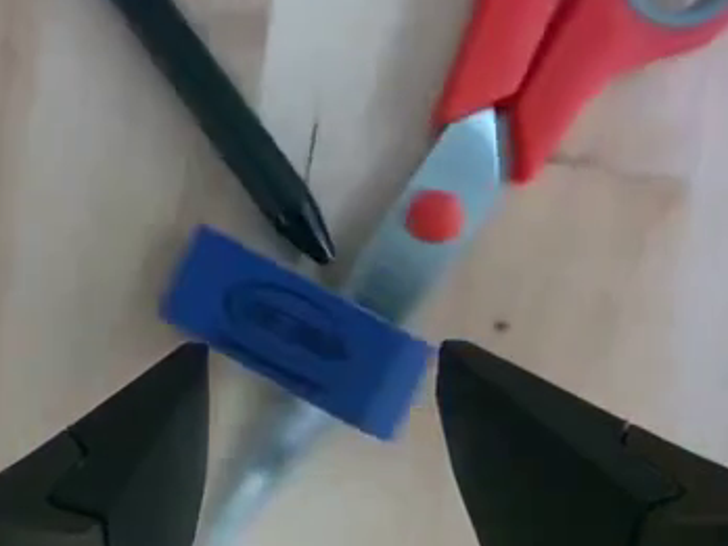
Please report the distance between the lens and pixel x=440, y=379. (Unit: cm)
Estimated at 10.8 centimeters.
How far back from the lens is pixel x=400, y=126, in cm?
The depth is 13.5 centimeters.
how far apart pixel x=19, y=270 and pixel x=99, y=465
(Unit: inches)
Approximately 2.9 inches.
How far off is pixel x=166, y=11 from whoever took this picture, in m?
The depth is 0.119 meters.
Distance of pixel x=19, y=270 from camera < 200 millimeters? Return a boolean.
true
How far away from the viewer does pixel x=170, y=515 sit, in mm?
Pixel x=170, y=515 sits about 77 millimeters away.
